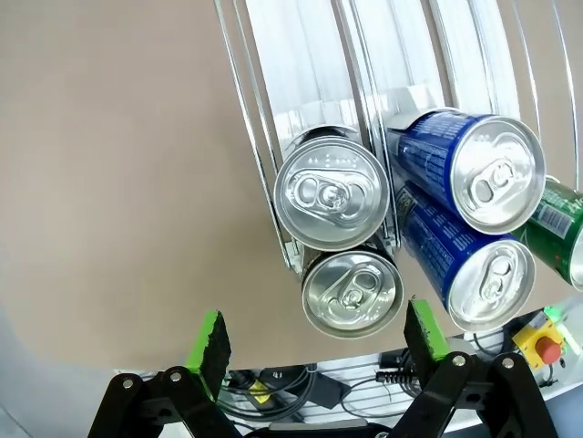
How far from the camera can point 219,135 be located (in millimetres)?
265

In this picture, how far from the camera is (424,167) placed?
155 millimetres

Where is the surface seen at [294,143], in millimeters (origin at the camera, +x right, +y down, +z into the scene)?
(3, -63, 258)

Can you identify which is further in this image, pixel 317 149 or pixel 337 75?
pixel 337 75

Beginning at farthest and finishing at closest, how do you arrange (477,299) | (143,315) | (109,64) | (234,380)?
(234,380), (143,315), (109,64), (477,299)

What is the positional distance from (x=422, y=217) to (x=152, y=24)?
269 millimetres

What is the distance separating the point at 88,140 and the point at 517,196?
34.0cm

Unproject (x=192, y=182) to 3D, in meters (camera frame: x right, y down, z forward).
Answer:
(-0.087, -0.035, 0.280)

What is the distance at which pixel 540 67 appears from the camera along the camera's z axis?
0.219 metres

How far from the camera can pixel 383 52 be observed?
229mm

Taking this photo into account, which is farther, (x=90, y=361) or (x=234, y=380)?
(x=234, y=380)

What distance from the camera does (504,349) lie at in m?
0.489

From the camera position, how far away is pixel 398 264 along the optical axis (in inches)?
11.53

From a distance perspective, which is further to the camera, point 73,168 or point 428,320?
point 73,168

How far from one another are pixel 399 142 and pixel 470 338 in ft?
1.449

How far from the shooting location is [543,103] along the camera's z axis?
230 millimetres

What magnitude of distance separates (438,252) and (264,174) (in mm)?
159

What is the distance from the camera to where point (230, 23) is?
0.764 ft

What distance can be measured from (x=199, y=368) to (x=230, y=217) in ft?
0.636

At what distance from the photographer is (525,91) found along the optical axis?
0.750 feet

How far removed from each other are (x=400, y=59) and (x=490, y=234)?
168 millimetres

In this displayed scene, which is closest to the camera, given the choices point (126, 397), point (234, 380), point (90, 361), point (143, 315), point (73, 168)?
point (126, 397)

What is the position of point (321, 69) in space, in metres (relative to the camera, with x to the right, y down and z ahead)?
(0.023, -0.119, 0.237)
